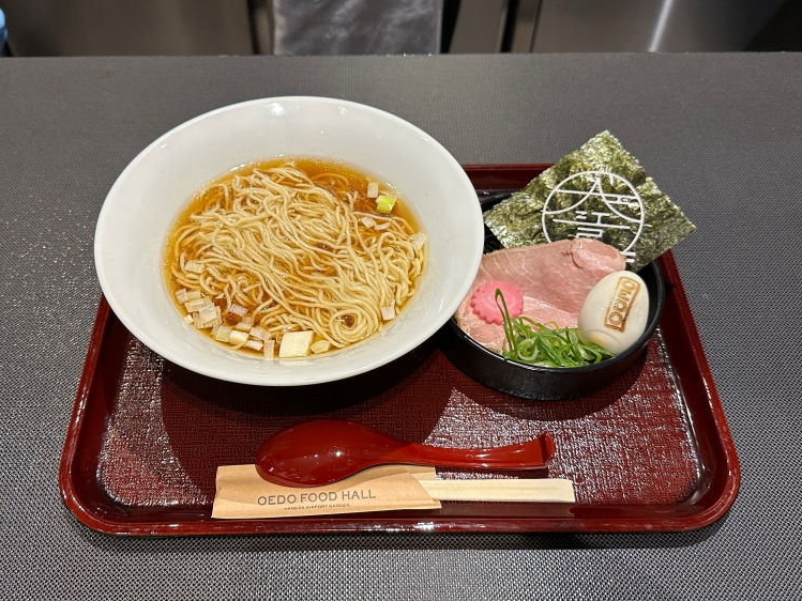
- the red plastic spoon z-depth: 37.7 cm
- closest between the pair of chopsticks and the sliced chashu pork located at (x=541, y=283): the pair of chopsticks
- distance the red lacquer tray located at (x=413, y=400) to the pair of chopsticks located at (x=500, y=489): 7.3 cm
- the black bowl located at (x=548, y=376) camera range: 38.1 cm
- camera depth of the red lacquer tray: 41.1 cm
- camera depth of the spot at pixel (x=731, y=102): 59.5 cm
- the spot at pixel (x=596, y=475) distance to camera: 38.4 cm
